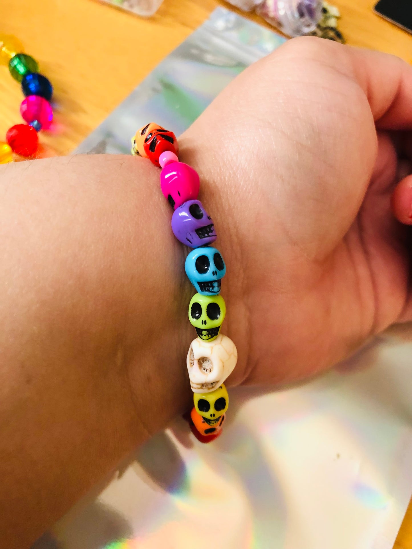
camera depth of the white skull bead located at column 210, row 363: 12.9 cm
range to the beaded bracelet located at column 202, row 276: 12.5 cm
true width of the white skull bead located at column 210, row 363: 1.0 cm
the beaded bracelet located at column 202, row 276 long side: 6.7 cm
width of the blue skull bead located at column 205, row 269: 0.8 cm
